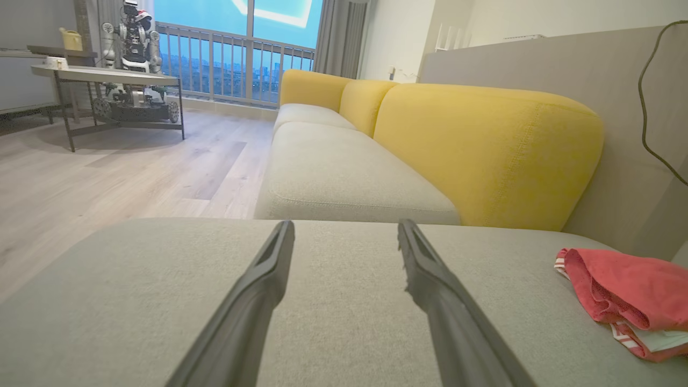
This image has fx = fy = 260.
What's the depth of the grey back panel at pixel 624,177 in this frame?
It's about 65.4 cm away.
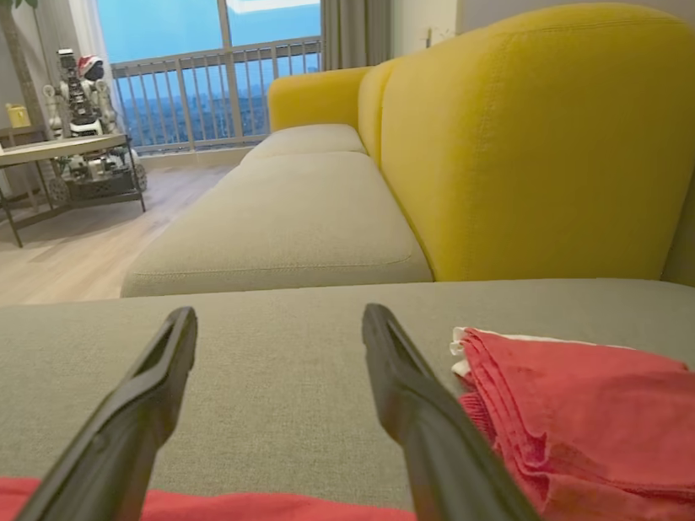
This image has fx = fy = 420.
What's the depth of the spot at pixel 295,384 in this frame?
It's about 33.4 cm away.
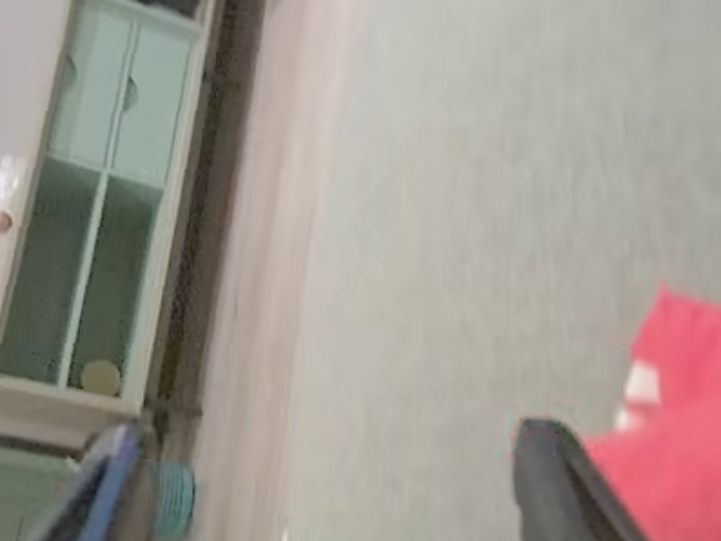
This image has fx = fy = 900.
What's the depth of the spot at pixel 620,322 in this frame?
It's about 22.9 cm away.
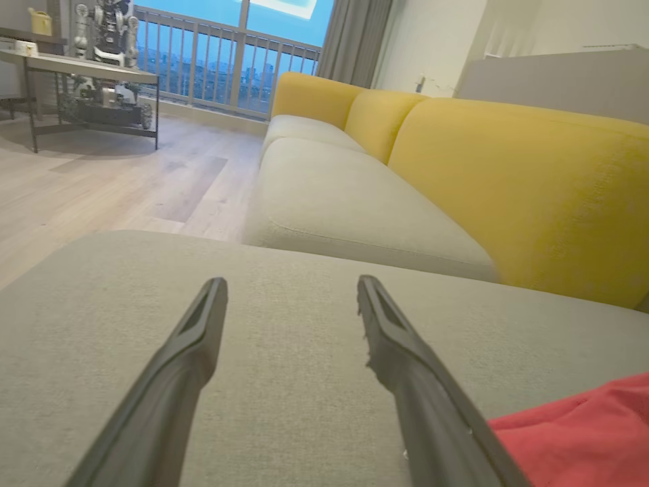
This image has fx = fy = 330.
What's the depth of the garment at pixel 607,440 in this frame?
It's about 21.4 cm away.
